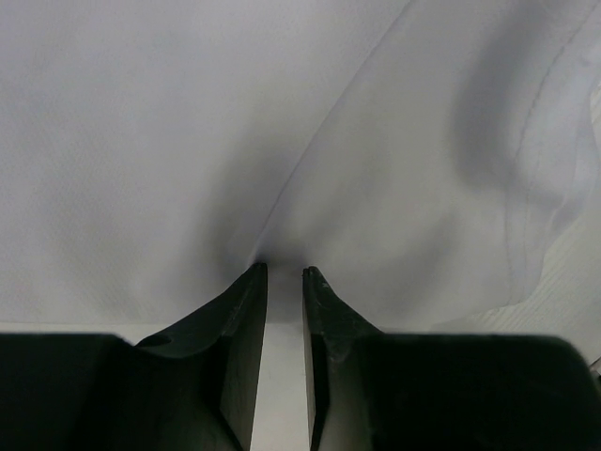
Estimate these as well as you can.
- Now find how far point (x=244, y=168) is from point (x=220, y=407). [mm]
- Roughly 89 mm.
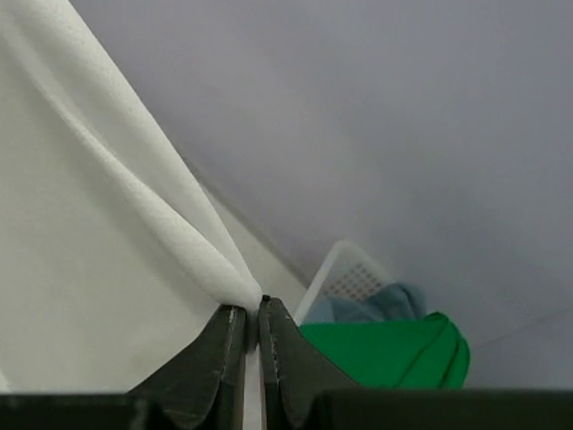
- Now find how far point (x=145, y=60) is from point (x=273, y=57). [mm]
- Roughly 211 mm.
